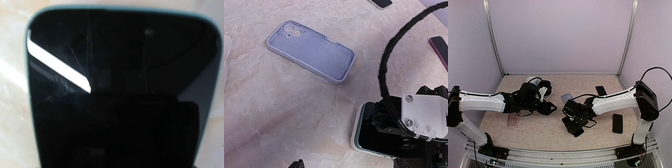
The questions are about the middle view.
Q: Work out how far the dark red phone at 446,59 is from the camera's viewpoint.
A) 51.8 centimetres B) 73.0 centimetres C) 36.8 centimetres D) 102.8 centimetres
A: C) 36.8 centimetres
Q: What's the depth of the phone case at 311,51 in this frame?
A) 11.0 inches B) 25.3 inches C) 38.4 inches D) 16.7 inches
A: A) 11.0 inches
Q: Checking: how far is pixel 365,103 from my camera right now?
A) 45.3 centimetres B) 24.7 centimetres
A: B) 24.7 centimetres
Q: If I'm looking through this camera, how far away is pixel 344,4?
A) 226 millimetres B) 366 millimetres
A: B) 366 millimetres
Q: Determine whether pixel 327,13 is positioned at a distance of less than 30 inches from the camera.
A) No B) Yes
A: B) Yes
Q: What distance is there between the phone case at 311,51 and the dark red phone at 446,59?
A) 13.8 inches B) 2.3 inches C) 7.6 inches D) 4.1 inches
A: A) 13.8 inches
